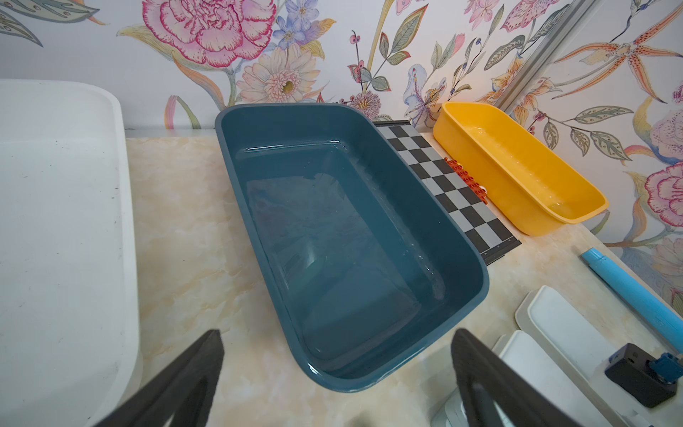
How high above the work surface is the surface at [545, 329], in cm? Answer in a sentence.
Relative to the work surface, the height of the surface at [545, 329] is 1.6 centimetres.

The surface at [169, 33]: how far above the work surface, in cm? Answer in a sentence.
The surface at [169, 33] is 11.8 centimetres above the work surface.

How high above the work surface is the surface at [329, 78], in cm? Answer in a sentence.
Relative to the work surface, the height of the surface at [329, 78] is 8.3 centimetres.

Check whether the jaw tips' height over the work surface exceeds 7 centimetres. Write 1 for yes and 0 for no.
1.

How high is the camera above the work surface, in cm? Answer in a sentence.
The lens's height over the work surface is 27.2 centimetres.

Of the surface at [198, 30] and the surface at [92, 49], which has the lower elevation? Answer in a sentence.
The one that's lower is the surface at [92, 49].

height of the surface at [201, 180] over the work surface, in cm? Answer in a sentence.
Measured up from the work surface, the surface at [201, 180] is at 0.0 centimetres.

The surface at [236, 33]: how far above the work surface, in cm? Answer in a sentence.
Relative to the work surface, the height of the surface at [236, 33] is 13.0 centimetres.

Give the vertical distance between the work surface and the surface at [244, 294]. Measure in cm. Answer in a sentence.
The surface at [244, 294] is 0.0 centimetres above the work surface.

